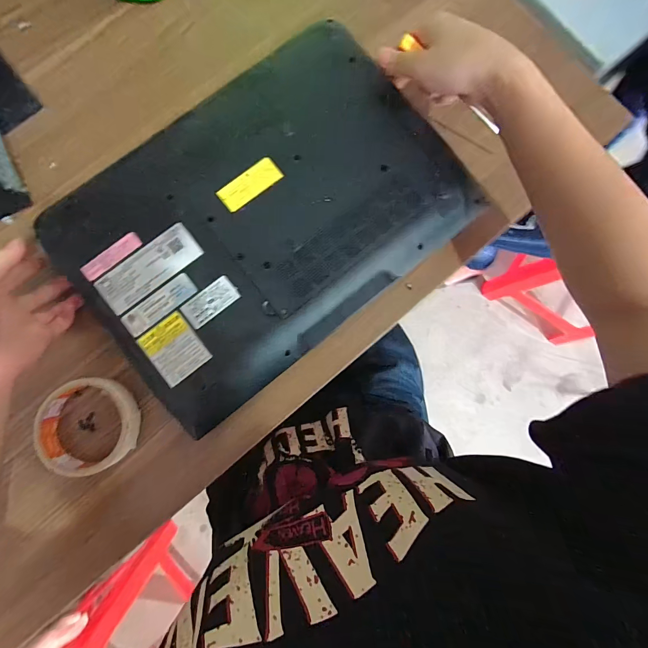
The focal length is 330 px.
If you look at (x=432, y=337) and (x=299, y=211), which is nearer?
(x=299, y=211)

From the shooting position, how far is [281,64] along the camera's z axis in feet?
1.105

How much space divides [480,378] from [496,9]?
93.8cm

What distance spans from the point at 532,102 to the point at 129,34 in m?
0.429

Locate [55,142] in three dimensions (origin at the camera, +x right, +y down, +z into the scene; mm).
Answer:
(-294, -199, 364)

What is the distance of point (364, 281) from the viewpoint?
321mm

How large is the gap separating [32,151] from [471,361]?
3.745ft

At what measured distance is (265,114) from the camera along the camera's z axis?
1.095 ft

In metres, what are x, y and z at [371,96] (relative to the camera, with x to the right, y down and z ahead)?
(0.049, -0.233, 0.341)

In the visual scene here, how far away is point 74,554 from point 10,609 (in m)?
0.066

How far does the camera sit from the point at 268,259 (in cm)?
32.0

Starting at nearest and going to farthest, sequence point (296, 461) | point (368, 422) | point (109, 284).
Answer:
1. point (109, 284)
2. point (296, 461)
3. point (368, 422)

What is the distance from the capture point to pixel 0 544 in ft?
1.043

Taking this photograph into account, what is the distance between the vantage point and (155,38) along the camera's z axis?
377mm

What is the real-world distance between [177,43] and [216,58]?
0.144 feet

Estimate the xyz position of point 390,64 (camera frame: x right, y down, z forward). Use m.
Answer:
(0.063, -0.245, 0.315)

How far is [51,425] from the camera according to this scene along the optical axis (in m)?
0.325

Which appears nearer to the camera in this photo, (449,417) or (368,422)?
(368,422)

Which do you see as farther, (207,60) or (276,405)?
(207,60)

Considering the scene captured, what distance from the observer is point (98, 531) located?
329 mm

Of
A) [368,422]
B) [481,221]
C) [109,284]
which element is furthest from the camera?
[368,422]

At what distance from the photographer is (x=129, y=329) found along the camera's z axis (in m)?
0.309

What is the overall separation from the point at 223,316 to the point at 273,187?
13.7cm
